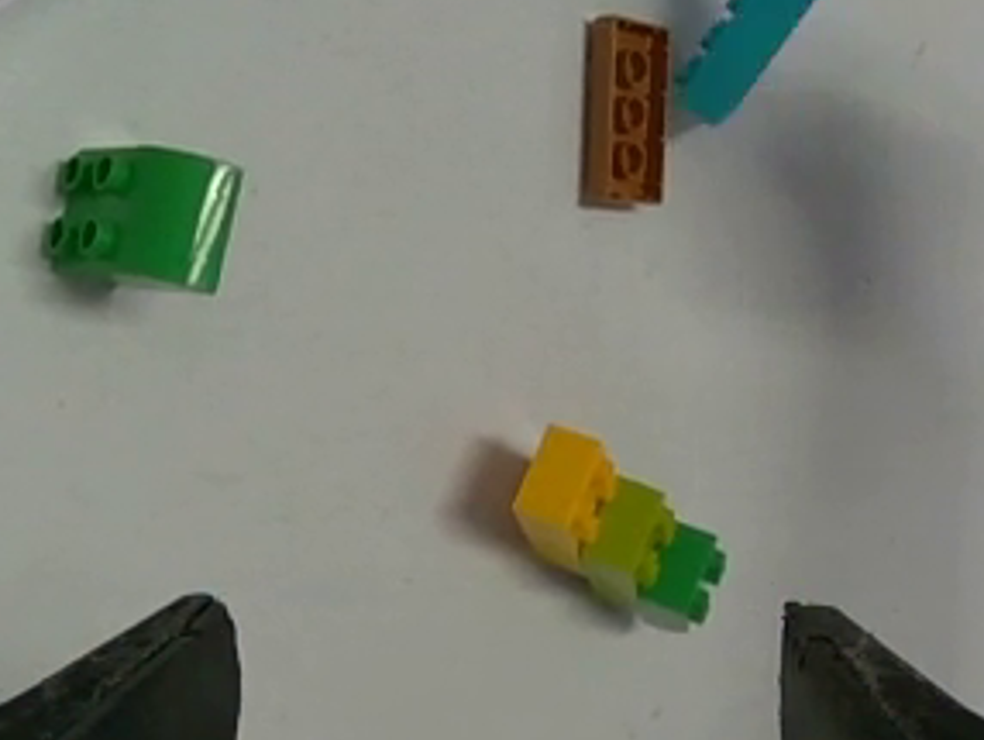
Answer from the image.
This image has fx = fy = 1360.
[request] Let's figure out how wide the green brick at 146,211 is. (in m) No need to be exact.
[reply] Close to 0.03 m.
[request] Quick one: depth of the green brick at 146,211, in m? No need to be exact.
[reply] It's about 0.32 m away.
